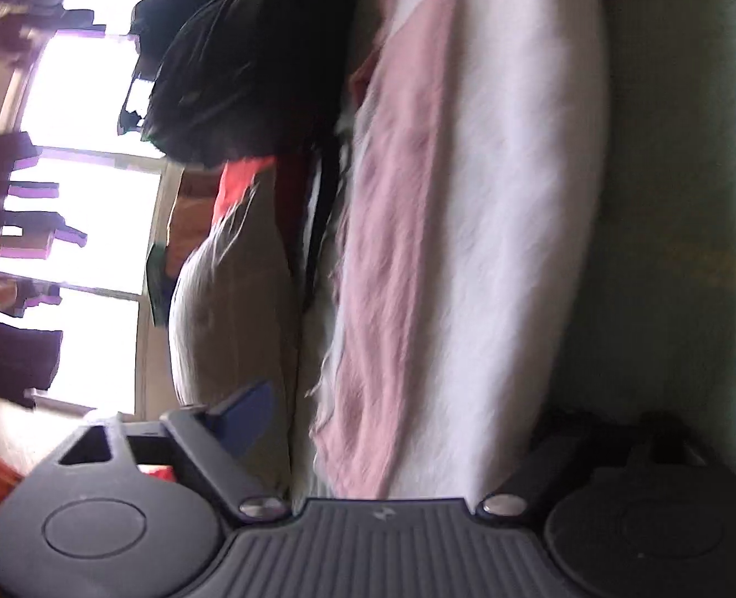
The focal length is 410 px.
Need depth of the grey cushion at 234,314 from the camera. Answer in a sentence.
The estimated depth of the grey cushion at 234,314 from the camera is 0.52m.
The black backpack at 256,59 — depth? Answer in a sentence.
The depth at the black backpack at 256,59 is 0.41m.
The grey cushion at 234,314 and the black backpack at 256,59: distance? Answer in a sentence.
Taking depth into account, the grey cushion at 234,314 and the black backpack at 256,59 are 0.32m apart.
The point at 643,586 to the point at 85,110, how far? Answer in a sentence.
The 3D distance between the point at 643,586 and the point at 85,110 comes to 2.91m.
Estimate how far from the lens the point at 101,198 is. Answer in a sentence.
Seen from the camera, the point at 101,198 lies at a depth of 2.08m.
